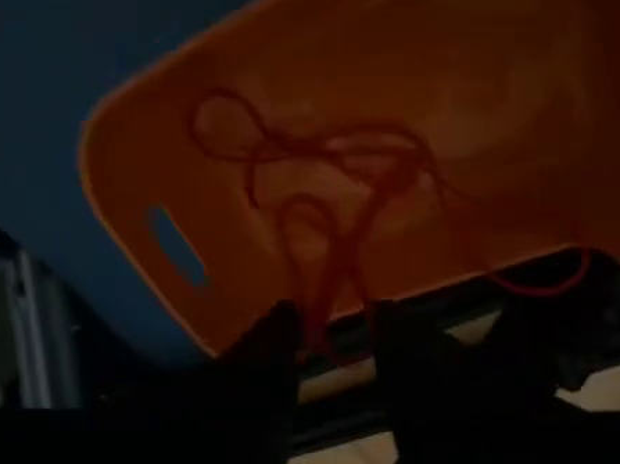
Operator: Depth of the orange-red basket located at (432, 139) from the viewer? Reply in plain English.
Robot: Roughly 0.159 m from the viewpoint.
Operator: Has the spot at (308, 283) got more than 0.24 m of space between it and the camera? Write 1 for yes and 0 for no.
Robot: 0
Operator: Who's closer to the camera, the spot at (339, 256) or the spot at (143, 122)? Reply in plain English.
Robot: The spot at (143, 122), by the look of it.
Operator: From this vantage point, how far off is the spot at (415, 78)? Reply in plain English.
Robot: Maybe 0.150 m.
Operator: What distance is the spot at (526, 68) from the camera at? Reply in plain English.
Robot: It's about 0.144 m away.
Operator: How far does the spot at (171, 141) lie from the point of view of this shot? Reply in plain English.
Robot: The depth is 0.153 m.
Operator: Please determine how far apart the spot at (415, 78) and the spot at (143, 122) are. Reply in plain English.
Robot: Straight line: 0.088 m.
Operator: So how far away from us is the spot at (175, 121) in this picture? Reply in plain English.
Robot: Depth: 0.154 m.
